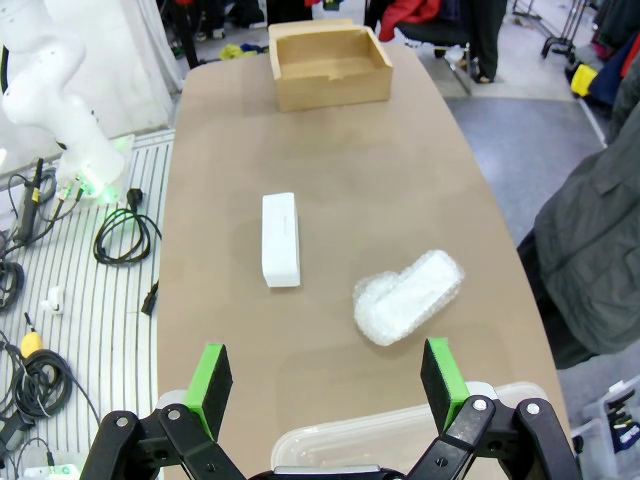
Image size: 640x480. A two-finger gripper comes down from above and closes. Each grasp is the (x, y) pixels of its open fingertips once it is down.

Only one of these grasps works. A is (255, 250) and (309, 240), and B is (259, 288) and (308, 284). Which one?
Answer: A

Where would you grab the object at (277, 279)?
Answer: [[259, 242], [305, 238]]

